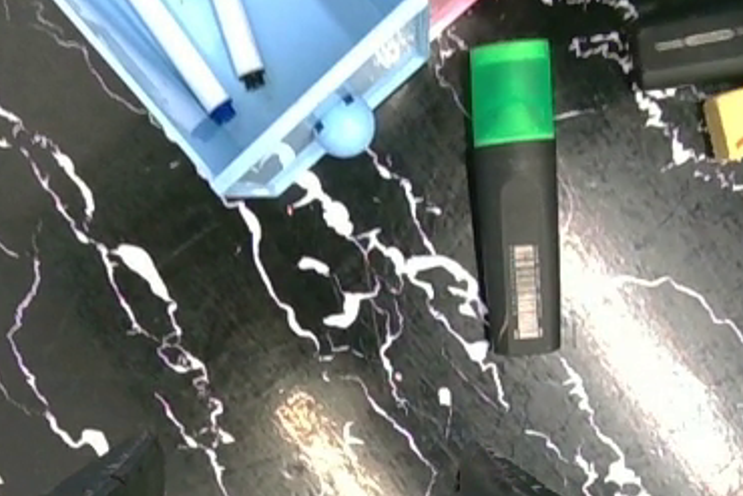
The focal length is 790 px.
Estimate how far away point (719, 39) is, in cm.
25.4
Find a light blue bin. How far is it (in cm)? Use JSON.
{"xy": [350, 67], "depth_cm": 20.3}
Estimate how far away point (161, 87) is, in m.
0.246
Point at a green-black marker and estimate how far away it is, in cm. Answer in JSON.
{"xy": [515, 197], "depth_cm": 26.5}
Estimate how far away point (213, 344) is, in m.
0.296
